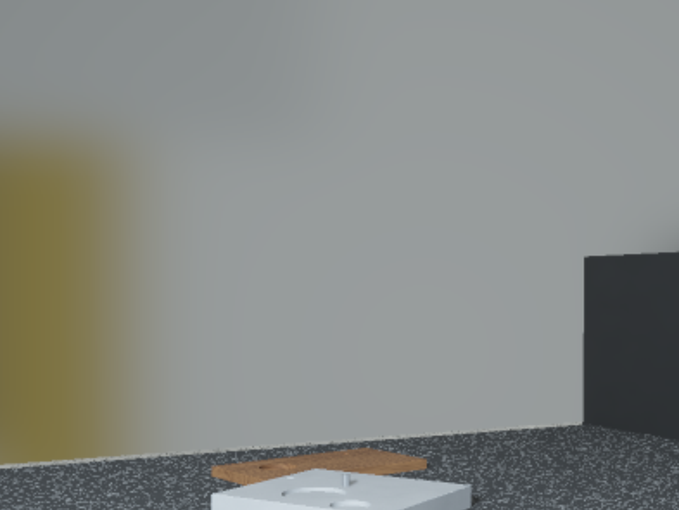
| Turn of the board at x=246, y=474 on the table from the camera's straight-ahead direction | 55° |
